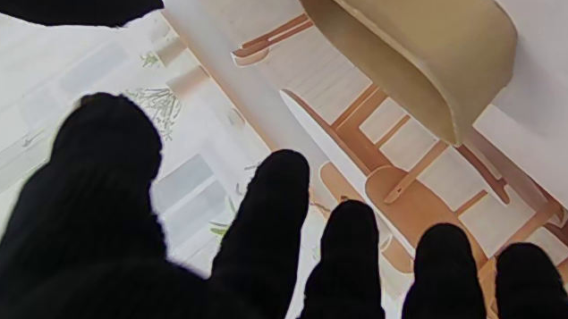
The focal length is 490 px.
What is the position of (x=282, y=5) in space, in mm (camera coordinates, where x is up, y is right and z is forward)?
(211, -1, 652)

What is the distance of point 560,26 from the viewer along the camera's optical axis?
210 millimetres

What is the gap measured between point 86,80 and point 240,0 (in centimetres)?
23.8

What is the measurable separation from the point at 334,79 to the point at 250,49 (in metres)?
0.123

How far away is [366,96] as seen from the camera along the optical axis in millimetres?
573

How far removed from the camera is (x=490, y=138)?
0.399 m

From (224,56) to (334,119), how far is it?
178 mm

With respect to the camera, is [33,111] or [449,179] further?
[33,111]

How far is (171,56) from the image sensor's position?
667mm

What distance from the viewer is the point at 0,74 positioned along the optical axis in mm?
726

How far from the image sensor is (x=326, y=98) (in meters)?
0.594

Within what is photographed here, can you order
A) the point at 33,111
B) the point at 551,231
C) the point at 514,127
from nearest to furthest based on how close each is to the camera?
the point at 514,127 → the point at 551,231 → the point at 33,111

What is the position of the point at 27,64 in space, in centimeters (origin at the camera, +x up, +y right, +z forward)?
(13.8, -36.6, 72.0)

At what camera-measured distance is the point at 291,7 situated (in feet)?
2.123

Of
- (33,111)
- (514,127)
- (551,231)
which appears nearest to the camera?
(514,127)

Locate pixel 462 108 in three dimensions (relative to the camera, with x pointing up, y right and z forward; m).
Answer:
(0.028, 0.098, 0.258)

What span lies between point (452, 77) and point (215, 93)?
431mm

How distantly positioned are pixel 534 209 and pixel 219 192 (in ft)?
1.135

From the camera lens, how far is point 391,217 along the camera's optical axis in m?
0.524

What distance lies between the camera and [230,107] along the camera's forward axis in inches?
24.41

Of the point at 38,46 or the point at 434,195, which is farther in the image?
the point at 38,46

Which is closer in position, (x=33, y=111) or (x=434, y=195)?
(x=434, y=195)

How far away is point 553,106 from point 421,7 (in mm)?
102
